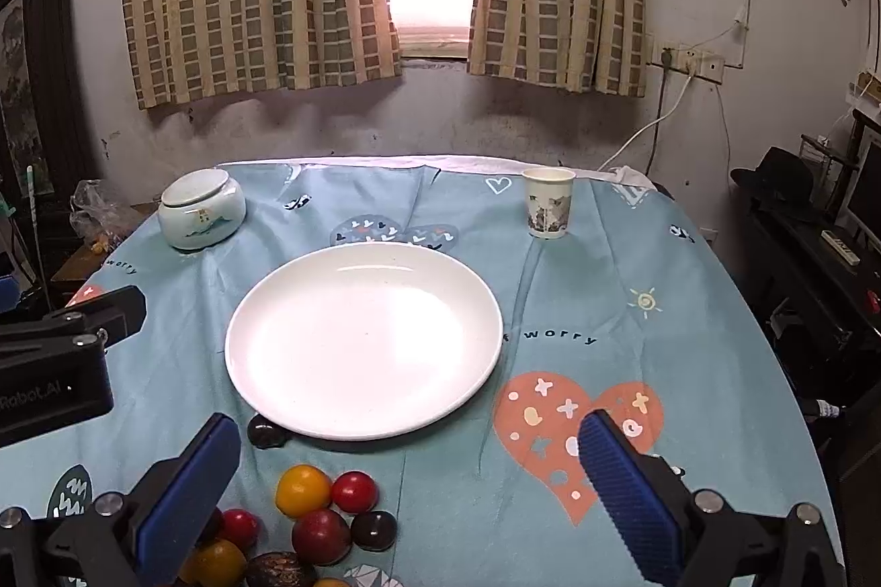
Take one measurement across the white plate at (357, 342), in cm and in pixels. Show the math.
True size ~ 25.2 cm
Edge pixels: (226, 361), (502, 321)
Apparent size = sqrt((502 - 226)**2 + (361 - 321)**2) = 279 px
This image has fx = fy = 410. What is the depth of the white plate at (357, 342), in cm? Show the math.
Depth = focal length * true size / apparent size = 410 * 25.2 / 279 = 37.0 cm
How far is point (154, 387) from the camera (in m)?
0.352
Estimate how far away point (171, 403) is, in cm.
33.8
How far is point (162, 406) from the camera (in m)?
0.335
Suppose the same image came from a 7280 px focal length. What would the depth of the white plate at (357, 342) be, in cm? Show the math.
Depth = focal length * true size / apparent size = 7280 * 25.2 / 279 = 657.5 cm
